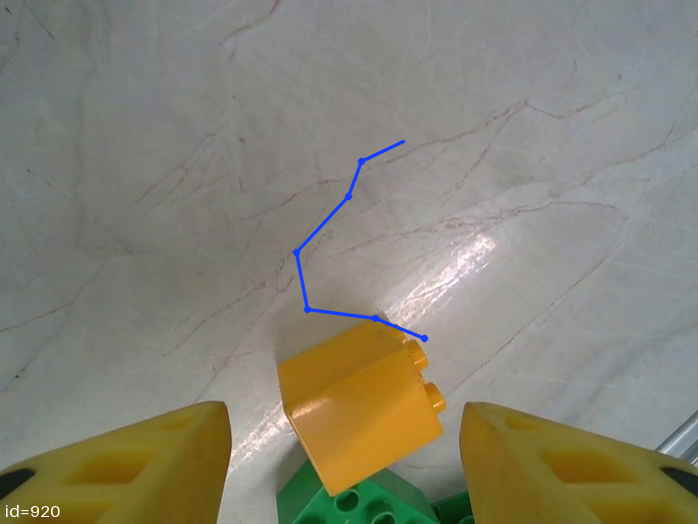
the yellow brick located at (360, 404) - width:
0.04m
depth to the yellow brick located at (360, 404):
0.12m
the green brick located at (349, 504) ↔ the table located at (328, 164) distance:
0.11m
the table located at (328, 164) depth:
0.14m
